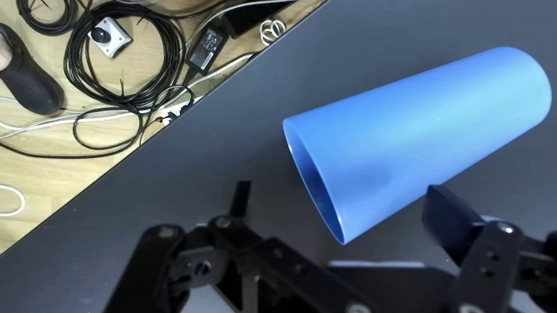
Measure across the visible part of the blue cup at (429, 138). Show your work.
True size ≈ 7.0 cm
Opposite edges: (397, 80), (451, 177)
Size in the image = √((451 - 397)² + (177 - 80)²) = 111 px
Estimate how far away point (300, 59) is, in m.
0.24
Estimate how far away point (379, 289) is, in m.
0.09
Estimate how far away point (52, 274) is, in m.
0.26
